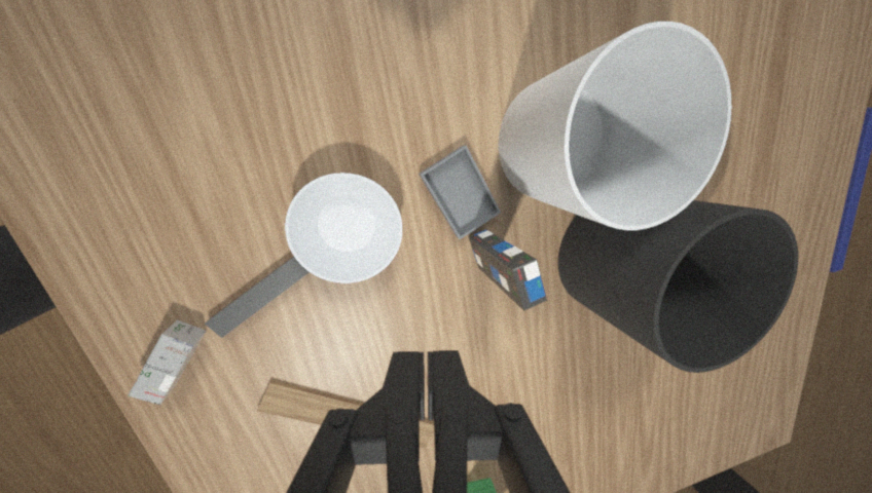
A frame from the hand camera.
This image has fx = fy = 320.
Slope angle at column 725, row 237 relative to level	90°
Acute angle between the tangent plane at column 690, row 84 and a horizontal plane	87°
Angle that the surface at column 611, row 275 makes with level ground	90°
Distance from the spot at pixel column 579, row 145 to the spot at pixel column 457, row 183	0.116 m
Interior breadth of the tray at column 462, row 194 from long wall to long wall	0.039 m
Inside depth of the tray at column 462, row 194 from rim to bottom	0.008 m
